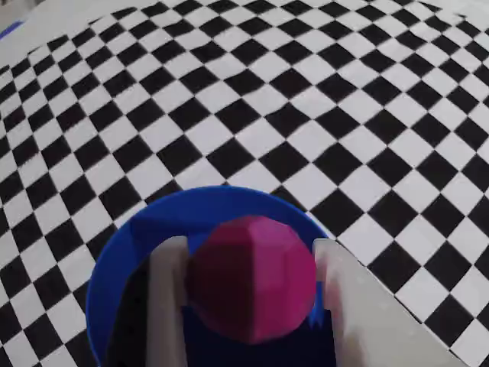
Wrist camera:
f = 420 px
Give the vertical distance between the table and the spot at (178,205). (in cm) It's 3.2 cm up.
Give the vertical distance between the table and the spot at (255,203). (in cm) Its height is 3.4 cm.
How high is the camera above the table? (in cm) The camera is at 18.4 cm.
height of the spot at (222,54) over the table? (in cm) Its height is 0.0 cm.
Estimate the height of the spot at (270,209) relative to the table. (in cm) Its height is 3.4 cm.
